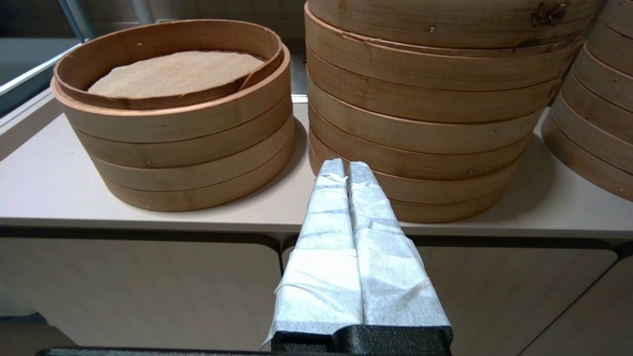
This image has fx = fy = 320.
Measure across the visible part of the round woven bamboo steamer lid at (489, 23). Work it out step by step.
Real size ≈ 20.8 cm
Edge pixels: (329, 23), (588, 23)
Size in pixels = 588 − 329 = 259 px
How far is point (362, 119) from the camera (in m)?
0.313
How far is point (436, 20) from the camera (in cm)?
23.5
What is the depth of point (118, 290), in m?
0.508
